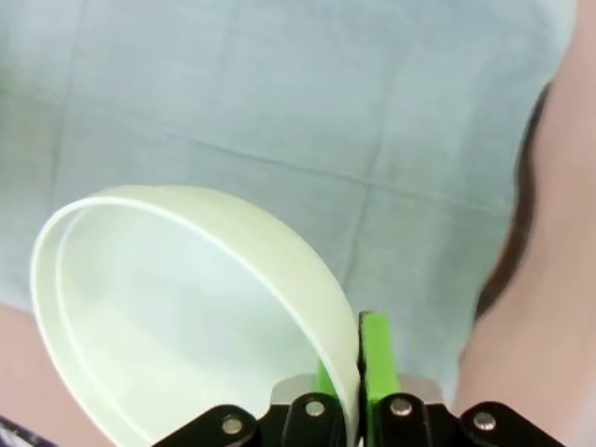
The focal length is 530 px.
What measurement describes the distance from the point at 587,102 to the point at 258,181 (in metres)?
0.22

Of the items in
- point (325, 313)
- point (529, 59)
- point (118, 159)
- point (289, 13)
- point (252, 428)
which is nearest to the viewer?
point (252, 428)

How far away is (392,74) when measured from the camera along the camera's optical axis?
308 millimetres

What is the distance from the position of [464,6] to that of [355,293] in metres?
0.19

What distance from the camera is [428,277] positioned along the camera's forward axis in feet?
1.08

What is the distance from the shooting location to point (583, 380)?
340 millimetres

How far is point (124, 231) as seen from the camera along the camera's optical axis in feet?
0.51

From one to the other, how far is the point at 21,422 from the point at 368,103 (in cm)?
42.2

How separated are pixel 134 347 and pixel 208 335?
0.091ft

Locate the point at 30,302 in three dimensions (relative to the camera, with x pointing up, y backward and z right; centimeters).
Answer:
(-6.1, -37.1, -20.5)

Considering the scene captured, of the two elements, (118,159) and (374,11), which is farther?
(118,159)

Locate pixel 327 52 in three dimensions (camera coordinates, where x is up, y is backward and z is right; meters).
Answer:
(0.104, -0.312, 0.017)

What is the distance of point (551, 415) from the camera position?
34.9 centimetres

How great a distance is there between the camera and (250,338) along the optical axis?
0.16 meters

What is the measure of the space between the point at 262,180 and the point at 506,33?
6.88 inches

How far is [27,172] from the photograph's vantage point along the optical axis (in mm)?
362

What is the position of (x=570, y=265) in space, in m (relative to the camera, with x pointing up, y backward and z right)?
(-0.029, -0.323, 0.180)

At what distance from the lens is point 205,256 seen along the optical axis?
15.3 cm

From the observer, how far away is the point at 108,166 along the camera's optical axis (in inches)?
13.81

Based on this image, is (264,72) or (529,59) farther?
(264,72)

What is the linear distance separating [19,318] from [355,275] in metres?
0.28

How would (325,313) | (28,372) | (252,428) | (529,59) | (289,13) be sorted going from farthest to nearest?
(28,372) > (289,13) > (529,59) > (325,313) > (252,428)

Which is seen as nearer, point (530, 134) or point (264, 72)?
point (530, 134)
